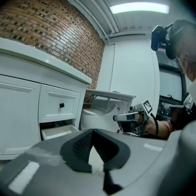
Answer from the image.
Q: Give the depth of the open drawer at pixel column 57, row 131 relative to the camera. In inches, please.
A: 13.3 in
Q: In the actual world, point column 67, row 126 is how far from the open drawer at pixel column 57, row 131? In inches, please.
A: 3.7 in
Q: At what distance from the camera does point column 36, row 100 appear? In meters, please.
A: 0.200 m
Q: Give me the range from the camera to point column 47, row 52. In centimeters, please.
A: 44.3 cm
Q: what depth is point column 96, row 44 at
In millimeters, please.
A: 1177 mm
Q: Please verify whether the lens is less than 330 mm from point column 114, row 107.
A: nope
